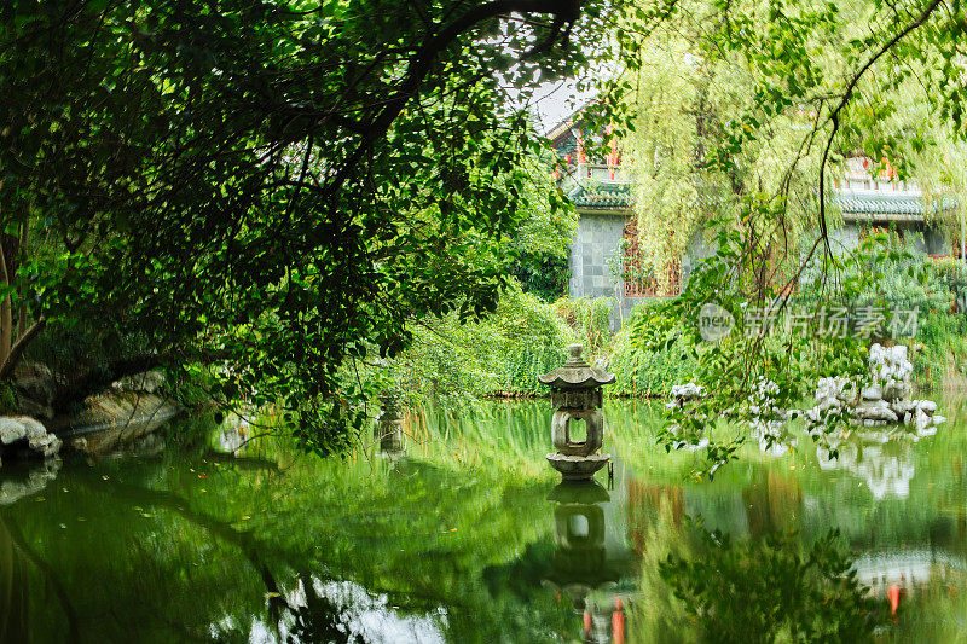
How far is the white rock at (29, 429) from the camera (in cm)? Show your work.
Edge pixels: (13, 418), (47, 437)
True size ≈ 37.6 cm
Apparent size = √((47 − 13)² + (437 − 418)²) = 39 px
Focal length ≈ 890 px
Depth = focal length × true size ÷ apparent size = 890 × 37.6 ÷ 39 = 858.1 cm
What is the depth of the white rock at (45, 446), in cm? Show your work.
Edge pixels: (28, 445), (62, 445)
True size ≈ 33.6 cm
Apparent size = 62 − 28 = 34 px
Depth = focal length × true size ÷ apparent size = 890 × 33.6 ÷ 34 = 879.5 cm
